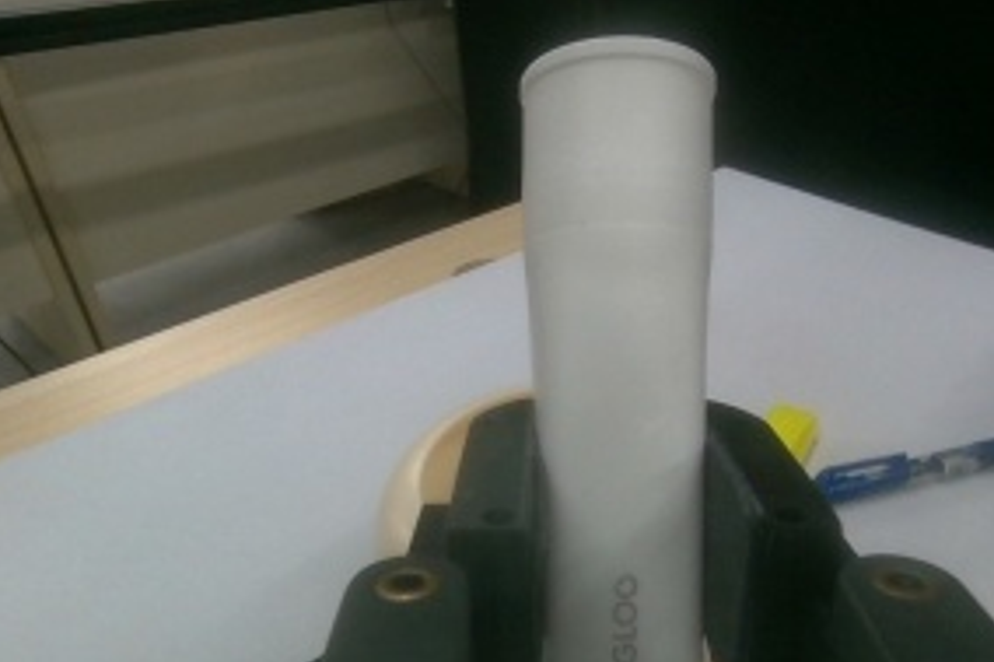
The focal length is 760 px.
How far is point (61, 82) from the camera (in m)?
1.208
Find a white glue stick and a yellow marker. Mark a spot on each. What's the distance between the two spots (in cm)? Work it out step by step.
White glue stick: at (617, 92), depth ≈ 8.6 cm
Yellow marker: at (799, 418), depth ≈ 35.1 cm
Gap across the image ≈ 11.7 cm
Depth gap = 35.1 − 8.6 = 26.5 cm
Total distance = √(gap across the image² + depth gap²) = √(11.7² + 26.5²) = 29.0 cm
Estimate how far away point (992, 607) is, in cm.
28.2
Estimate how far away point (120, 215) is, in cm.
136.7
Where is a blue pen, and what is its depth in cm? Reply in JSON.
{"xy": [869, 478], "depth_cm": 32.3}
